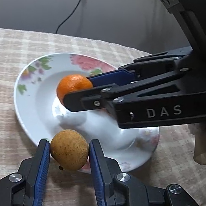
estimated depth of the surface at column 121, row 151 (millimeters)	185
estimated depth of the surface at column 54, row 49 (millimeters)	293
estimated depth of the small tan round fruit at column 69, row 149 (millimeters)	110
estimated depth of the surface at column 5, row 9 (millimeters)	368
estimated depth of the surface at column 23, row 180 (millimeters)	73
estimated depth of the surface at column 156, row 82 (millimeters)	114
